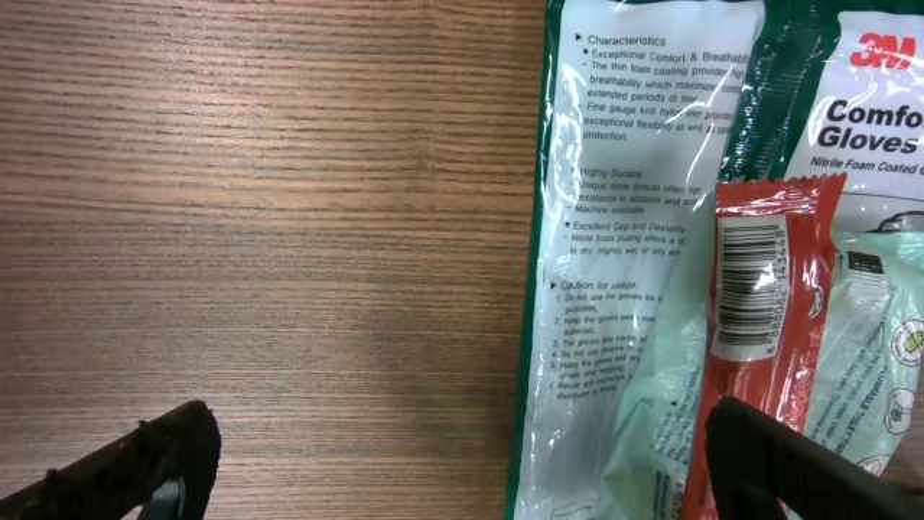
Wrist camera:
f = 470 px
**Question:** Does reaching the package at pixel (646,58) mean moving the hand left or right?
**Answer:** Right.

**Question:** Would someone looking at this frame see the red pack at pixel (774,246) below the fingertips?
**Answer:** No.

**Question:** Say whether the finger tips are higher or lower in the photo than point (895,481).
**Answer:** Higher.

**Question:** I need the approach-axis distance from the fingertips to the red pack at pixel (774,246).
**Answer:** Roughly 19 mm.

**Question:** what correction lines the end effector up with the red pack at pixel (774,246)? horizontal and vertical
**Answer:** Right by 67 mm, then up by 32 mm.

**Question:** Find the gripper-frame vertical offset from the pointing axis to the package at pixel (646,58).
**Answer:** Up by 66 mm.

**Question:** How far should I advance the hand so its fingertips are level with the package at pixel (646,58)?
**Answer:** Roughly 64 mm.

